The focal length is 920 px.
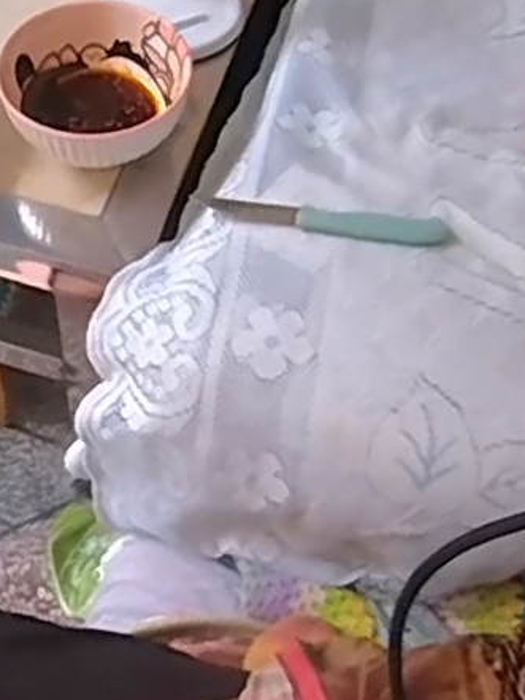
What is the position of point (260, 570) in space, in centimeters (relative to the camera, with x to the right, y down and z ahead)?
(-0.2, 12.9, 56.0)

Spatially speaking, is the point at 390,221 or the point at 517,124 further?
the point at 517,124

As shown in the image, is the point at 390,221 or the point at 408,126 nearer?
the point at 390,221

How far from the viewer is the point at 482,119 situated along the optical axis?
607 mm

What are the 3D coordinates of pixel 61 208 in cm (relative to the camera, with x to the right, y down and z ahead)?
(-12.6, -8.8, 56.1)

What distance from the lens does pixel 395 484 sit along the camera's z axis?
48.2 cm

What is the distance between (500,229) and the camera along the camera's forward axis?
1.789ft

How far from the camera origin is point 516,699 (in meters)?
0.38

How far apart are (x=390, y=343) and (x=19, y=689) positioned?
0.842ft

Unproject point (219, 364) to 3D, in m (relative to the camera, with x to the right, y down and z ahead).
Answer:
(-0.023, 0.007, 0.482)

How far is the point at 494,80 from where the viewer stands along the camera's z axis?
2.107 ft

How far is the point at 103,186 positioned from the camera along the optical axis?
0.57 meters

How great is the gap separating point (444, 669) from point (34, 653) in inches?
8.09

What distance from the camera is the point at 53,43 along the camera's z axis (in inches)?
22.44

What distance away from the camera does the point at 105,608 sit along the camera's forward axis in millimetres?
585

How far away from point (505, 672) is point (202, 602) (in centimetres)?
22.8

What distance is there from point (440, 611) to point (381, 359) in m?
0.17

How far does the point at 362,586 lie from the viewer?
0.56 meters

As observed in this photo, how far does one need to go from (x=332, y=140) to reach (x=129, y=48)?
0.478ft

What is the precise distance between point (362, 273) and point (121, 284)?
13.5 cm
